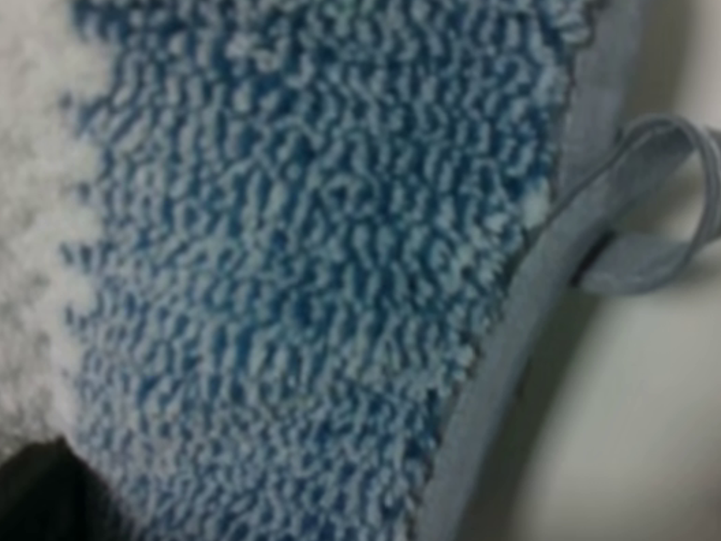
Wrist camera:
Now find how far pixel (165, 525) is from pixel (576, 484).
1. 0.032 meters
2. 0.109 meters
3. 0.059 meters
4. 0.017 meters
3
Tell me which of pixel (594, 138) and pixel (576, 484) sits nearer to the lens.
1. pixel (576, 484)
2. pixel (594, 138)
2
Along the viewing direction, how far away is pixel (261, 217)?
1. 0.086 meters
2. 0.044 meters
1
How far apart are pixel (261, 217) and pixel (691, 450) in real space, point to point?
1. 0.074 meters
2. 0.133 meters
1
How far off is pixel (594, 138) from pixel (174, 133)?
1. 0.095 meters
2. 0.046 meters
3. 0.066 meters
2
